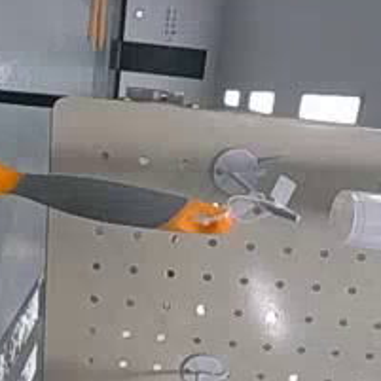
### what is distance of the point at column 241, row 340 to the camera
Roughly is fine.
Roughly 34 cm.

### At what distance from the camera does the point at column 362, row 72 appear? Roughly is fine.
Roughly 340 cm.

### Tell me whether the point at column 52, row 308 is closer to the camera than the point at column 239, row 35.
Yes.

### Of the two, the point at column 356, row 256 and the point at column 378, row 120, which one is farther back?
The point at column 378, row 120.

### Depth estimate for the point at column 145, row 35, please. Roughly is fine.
Roughly 583 cm.

